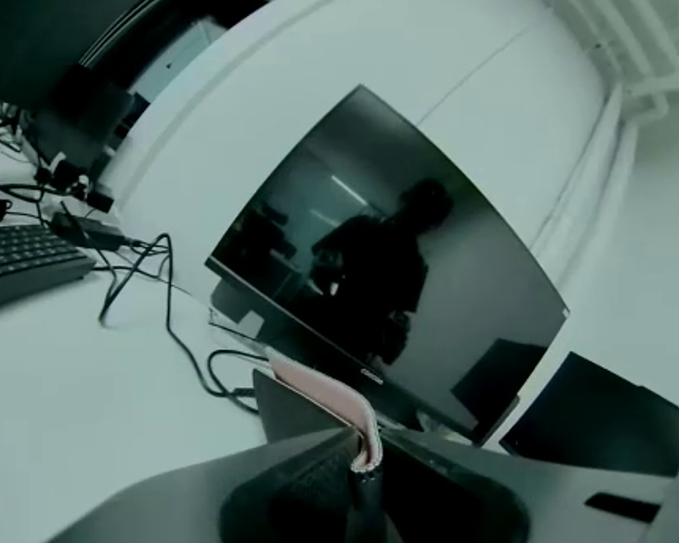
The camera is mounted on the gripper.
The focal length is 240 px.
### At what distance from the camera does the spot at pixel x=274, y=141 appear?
0.543 meters or so.

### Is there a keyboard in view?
Yes, at the left edge.

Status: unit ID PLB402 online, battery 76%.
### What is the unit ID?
The unit ID is PLB402.

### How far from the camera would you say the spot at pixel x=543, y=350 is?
It's roughly 0.382 meters from the lens.

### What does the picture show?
A gripper holds a thin pink item with a stitched edge over a white desk, with a dark monitor, a keyboard and black cables nearby.

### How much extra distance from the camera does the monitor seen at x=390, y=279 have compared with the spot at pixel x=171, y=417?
The monitor seen at x=390, y=279 is farther by 0.173 meters.

